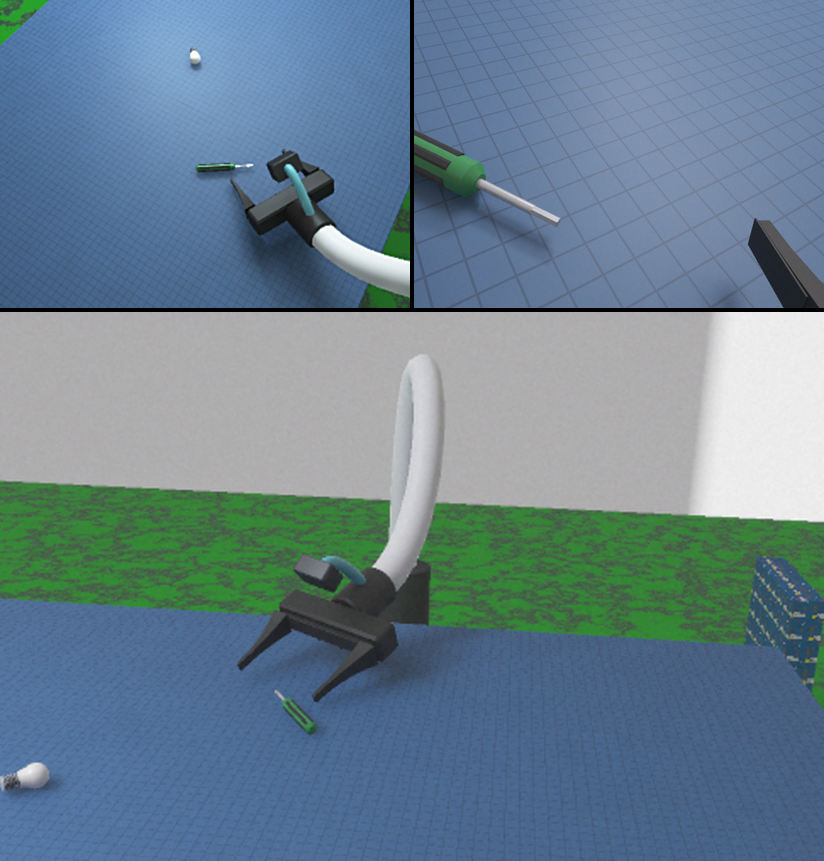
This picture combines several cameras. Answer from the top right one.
1. Please tell me the depth of the screwdriver located at column 425, row 156 as seen from the camera.
0.124 m
2. Is the separation between the surface at column 758, row 68 and the camera under 0.1 m? Answer yes or no.
No
3. Checking: how far is the surface at column 823, row 77 from my camera right now?
0.217 m
4. How far off is the surface at column 607, row 79 from whoever took this picture?
0.188 m
5. Camera distance of the surface at column 604, row 193?
0.141 m
